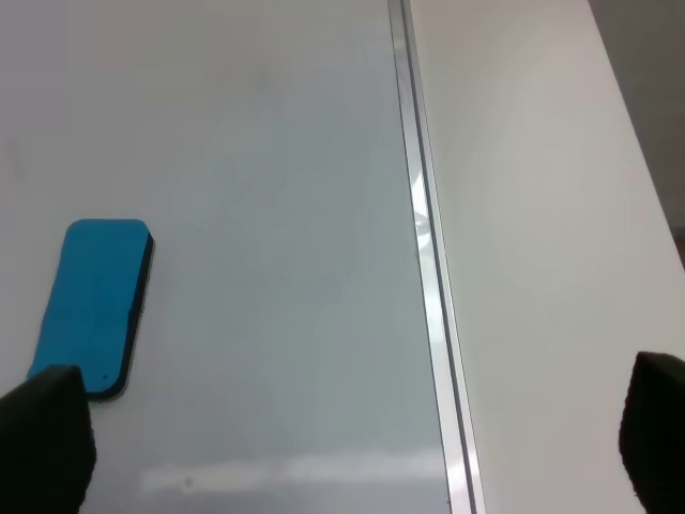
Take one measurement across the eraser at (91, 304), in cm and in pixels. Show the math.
True size ≈ 5.1 cm
Edges: (51, 293), (140, 317)
Size in the image = √((140 - 51)² + (317 - 293)²) = 92 px
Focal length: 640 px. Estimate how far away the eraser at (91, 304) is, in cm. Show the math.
Distance from the camera = focal length × true size / size in the image = 640 × 5.1 / 92 = 35.5 cm
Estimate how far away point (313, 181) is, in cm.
43.8
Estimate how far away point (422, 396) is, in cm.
36.6
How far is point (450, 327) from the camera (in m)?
0.38
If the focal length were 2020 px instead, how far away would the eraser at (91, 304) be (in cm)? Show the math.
Distance from the camera = focal length × true size / size in the image = 2020 × 5.1 / 92 = 112.0 cm
